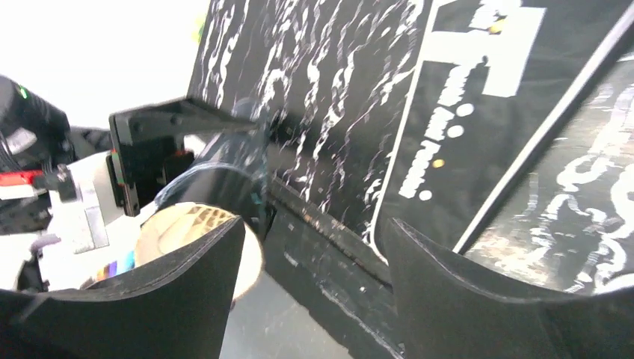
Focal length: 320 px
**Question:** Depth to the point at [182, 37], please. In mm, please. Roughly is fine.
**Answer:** Approx. 689 millimeters

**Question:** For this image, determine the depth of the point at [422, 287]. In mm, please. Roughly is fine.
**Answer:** Approx. 99 millimeters

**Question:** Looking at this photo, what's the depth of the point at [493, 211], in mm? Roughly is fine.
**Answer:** Approx. 332 millimeters

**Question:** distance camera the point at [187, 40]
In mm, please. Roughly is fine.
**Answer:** Approx. 699 millimeters

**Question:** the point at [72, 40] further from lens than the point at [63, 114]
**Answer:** Yes

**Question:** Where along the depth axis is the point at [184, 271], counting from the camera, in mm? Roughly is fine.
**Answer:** Approx. 85 millimeters

